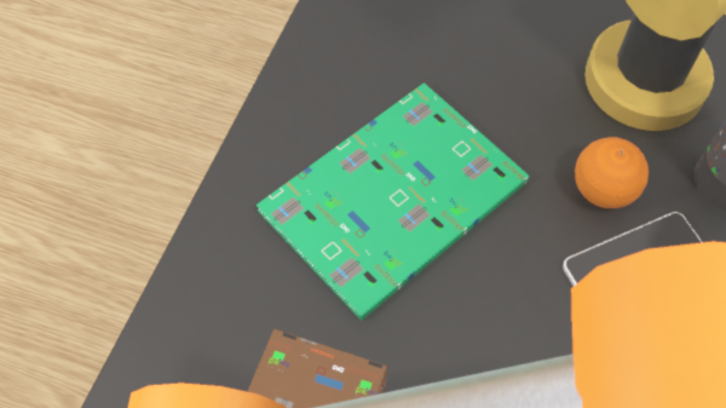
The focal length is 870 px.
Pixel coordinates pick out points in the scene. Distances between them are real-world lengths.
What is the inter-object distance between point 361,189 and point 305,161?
7.4 centimetres

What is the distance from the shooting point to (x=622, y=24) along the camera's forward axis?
3.246 ft

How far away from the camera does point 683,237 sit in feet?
2.903

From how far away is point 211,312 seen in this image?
0.852 metres

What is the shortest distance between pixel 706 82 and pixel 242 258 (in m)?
0.543

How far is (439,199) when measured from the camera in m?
0.902

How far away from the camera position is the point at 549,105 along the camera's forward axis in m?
0.975

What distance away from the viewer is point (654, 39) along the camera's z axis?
0.880 metres

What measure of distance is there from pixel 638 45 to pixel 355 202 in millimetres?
343

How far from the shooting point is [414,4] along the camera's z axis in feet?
3.438

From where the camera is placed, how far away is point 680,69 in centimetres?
90.8

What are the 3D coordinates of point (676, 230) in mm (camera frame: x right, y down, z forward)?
(327, 28, 889)

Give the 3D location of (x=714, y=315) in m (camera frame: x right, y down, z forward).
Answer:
(0.092, 0.029, 0.224)

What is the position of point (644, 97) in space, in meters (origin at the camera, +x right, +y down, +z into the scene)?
(0.309, -0.117, 0.939)

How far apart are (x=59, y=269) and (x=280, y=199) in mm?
1172

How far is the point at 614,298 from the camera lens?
0.800 feet
